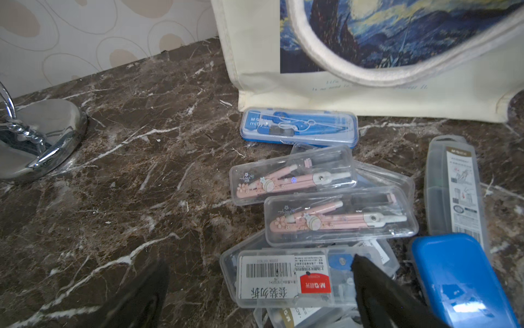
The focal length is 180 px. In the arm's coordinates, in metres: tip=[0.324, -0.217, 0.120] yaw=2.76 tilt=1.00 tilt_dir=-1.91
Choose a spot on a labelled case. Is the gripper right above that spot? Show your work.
Labelled case: at (269, 278)
Spot straight below the gripper: (266, 272)
Offset right in the image ≈ 0.002 m
Offset up in the image ≈ -0.005 m
Image right, in the arm's axes = (cos(yaw), sin(yaw)) = (cos(2.76), sin(2.76)) = (-0.928, 0.372)
Image up, in the arm's axes = (-sin(yaw), cos(yaw)) = (-0.372, -0.928)
Move = offset right × image right + offset up × image up = 0.002 × (-0.928, 0.372) + (-0.005) × (-0.372, -0.928) = (0.000, 0.005) m
New position = tip + move = (0.324, -0.217) + (0.000, 0.005) = (0.324, -0.212) m
Length of the move = √(0.000² + 0.005²) = 0.005 m
Lined up (within 0.02 m)? 0.005 < 0.02, so yes
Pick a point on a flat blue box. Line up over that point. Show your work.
Flat blue box: at (459, 283)
Spot straight below the gripper: (266, 272)
Offset right in the image ≈ 0.153 m
Offset up in the image ≈ -0.009 m
Image right, in the arm's axes = (cos(yaw), sin(yaw)) = (cos(2.76), sin(2.76)) = (-0.928, 0.372)
Image up, in the arm's axes = (-sin(yaw), cos(yaw)) = (-0.372, -0.928)
Move = offset right × image right + offset up × image up = 0.153 × (-0.928, 0.372) + (-0.009) × (-0.372, -0.928) = (-0.139, 0.065) m
New position = tip + move = (0.324, -0.217) + (-0.139, 0.065) = (0.185, -0.152) m
Length of the move = √((-0.139)² + 0.065²) = 0.153 m
Lined up before the move (within 0.02 m)? 0.153 ≥ 0.02, so no
